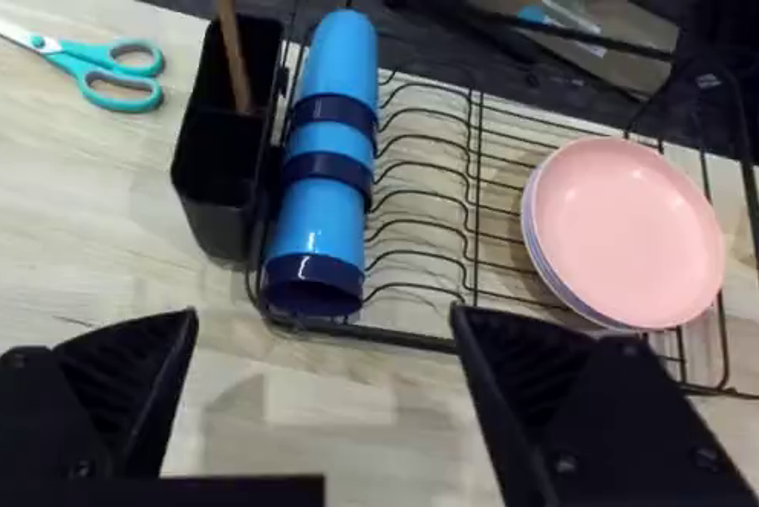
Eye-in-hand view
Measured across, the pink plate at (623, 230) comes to 17.6 cm.
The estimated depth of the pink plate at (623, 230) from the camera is 49.8 cm.
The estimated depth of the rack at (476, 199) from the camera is 52.3 cm.
